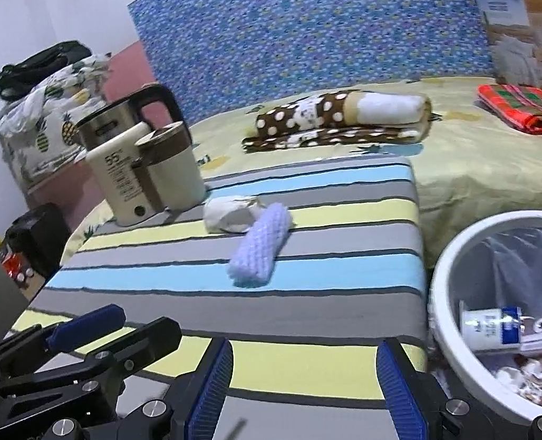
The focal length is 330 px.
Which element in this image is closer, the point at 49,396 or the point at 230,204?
the point at 49,396

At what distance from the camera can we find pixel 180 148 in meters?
0.493

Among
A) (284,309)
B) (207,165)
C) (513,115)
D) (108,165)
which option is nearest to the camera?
(284,309)

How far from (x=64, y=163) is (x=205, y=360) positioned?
1325 millimetres

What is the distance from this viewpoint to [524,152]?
53.0 centimetres

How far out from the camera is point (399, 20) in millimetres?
1162

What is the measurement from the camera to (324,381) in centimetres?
19.7

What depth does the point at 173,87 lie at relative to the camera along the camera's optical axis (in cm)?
158.8

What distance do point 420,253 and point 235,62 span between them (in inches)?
57.31

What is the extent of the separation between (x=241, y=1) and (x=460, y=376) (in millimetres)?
1618

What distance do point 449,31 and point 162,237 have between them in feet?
4.728

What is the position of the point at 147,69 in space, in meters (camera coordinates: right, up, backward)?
(-0.680, 0.841, -1.559)

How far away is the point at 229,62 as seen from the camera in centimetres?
146.1

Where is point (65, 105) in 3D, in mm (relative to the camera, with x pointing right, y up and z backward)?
(-812, 479, -1042)

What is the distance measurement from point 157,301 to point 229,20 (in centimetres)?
145.9

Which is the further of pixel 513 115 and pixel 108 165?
pixel 513 115

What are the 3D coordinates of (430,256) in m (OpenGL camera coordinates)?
(0.317, -0.067, -0.590)

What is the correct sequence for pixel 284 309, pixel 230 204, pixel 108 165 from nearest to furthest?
1. pixel 284 309
2. pixel 230 204
3. pixel 108 165

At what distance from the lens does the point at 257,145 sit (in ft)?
3.002

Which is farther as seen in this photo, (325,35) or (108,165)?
(325,35)

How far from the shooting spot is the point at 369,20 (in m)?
1.202

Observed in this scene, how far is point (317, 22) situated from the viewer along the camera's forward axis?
126.6cm

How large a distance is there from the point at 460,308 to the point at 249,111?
4.446 ft
